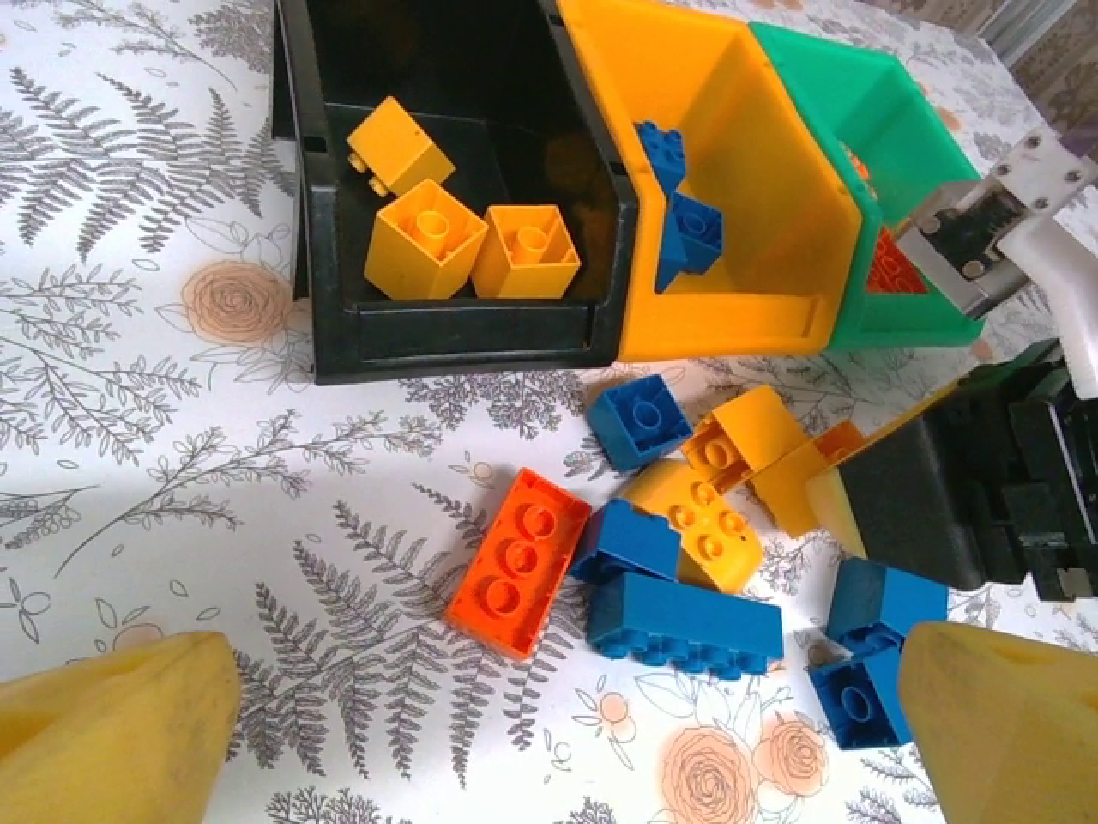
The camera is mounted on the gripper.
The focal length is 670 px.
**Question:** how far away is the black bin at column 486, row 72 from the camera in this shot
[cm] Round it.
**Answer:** Maybe 34 centimetres.

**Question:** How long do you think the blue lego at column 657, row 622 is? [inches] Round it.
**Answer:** It's 3 inches long.

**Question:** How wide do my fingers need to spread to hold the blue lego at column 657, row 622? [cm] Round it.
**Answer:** Looks like 3 centimetres.

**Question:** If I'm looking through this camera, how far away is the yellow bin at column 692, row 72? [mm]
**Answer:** The depth is 367 millimetres.

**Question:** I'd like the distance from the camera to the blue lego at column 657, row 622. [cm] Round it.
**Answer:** Approximately 23 centimetres.

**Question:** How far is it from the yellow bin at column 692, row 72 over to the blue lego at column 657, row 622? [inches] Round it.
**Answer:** Close to 12 inches.

